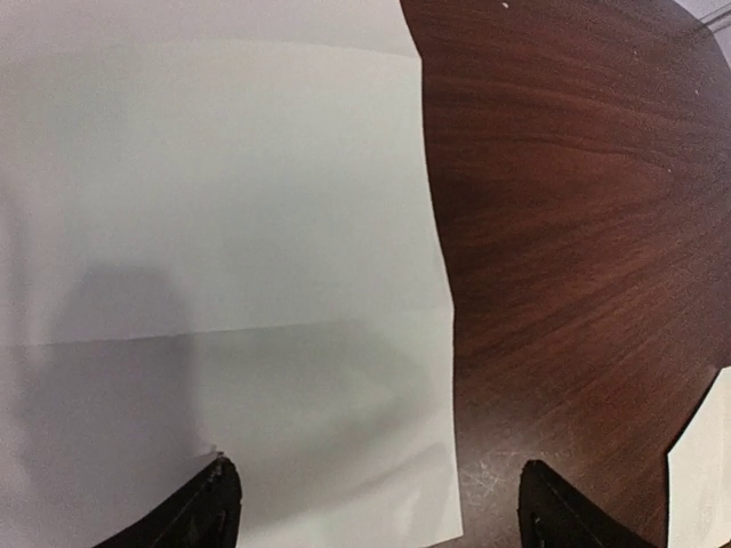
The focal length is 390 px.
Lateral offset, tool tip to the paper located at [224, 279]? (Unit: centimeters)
Maybe 4.2 centimeters left.
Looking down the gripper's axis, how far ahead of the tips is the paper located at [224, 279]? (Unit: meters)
Around 0.028 meters forward.
